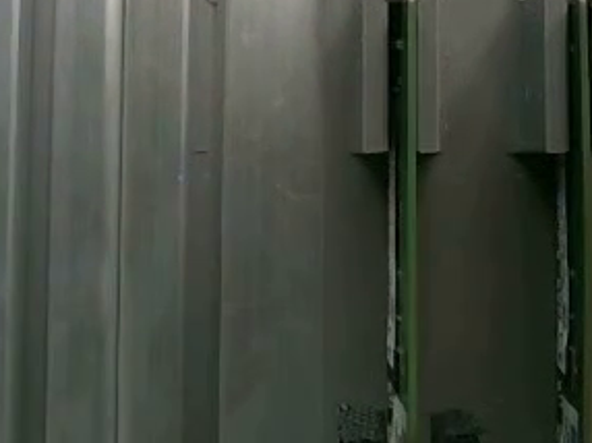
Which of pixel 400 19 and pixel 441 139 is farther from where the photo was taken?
pixel 441 139

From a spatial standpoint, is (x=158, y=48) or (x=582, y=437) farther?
(x=158, y=48)

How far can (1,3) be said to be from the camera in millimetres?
192

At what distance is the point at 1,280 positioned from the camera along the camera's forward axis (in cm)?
19.7

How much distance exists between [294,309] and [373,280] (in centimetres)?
1.9

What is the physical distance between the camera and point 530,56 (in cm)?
16.6

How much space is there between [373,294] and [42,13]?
101 millimetres

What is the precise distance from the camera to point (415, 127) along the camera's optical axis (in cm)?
15.6

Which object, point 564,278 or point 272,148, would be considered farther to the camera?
point 272,148

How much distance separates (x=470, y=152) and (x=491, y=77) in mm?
17

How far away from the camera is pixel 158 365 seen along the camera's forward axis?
7.72 inches

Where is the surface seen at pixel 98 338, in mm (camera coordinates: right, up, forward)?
(-45, -26, 197)

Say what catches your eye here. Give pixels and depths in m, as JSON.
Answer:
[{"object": "ram", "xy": [406, 199], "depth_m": 0.157}]

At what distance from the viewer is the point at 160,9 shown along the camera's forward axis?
0.190 m

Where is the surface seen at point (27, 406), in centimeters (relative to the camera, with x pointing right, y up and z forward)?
(-6.1, -4.2, 20.0)

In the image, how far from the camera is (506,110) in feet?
0.587

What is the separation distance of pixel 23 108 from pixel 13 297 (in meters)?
0.044

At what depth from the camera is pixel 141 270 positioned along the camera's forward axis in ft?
0.639
